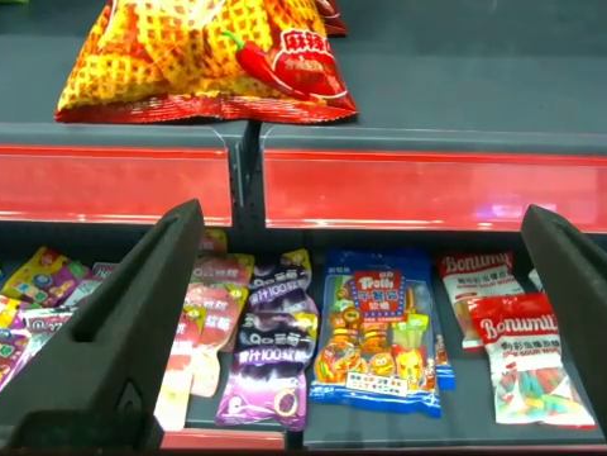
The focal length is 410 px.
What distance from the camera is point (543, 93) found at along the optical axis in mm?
248

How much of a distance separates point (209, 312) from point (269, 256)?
0.13 meters

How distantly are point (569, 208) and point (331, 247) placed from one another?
0.48m

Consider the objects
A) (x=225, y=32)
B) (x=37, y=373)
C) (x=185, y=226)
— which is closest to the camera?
(x=37, y=373)

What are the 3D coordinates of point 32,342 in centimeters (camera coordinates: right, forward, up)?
(-35.3, 56.1, -15.0)

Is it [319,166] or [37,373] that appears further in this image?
[319,166]

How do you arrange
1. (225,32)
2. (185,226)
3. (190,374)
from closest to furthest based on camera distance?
1. (185,226)
2. (225,32)
3. (190,374)

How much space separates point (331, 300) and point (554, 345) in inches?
12.15

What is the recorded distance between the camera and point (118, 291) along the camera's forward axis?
0.289 feet

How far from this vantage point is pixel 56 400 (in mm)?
66

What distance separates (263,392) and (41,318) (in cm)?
31.9

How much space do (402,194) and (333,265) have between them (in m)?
0.44

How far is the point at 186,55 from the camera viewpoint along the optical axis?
199 mm

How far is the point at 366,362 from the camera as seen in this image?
0.53 meters

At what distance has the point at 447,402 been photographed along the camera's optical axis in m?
0.51

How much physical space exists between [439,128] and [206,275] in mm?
504

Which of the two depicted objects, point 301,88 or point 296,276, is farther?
point 296,276

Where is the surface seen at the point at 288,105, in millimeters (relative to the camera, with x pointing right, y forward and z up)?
(-7, 217, 63)

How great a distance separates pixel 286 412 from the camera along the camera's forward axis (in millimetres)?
504

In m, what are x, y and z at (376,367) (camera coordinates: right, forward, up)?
(0.095, 0.525, -0.181)

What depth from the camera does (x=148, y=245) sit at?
100mm

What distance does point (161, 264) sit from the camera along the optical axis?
95 mm
